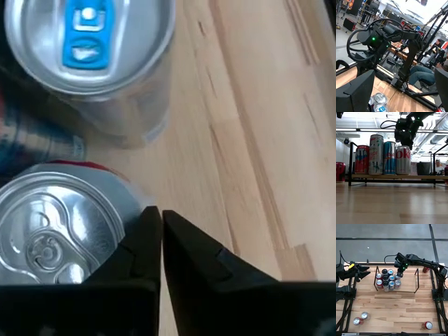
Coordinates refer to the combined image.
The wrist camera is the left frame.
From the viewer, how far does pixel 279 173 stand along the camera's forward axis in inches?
10.45

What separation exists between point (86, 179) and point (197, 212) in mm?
173

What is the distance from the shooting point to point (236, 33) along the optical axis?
27.1 cm

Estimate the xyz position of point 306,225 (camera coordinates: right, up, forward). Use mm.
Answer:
(114, -48, 263)

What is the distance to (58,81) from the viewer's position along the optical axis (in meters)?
0.090

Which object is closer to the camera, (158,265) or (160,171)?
(158,265)

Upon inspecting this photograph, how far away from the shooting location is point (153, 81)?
0.107 metres

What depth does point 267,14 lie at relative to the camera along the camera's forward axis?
27.3cm

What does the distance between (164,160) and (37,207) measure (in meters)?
0.172

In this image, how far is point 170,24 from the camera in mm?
91

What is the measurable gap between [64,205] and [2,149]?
32 millimetres

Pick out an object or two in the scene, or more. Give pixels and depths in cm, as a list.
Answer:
- silver-topped can [50,242]: 9.8 cm

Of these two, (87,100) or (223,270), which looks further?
(87,100)

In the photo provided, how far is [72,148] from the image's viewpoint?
18.9cm

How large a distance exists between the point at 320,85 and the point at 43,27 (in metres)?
0.248

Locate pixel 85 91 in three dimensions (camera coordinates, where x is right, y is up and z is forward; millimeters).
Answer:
(-25, 23, 91)

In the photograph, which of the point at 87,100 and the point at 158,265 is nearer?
the point at 158,265

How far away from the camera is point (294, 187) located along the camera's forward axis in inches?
10.43
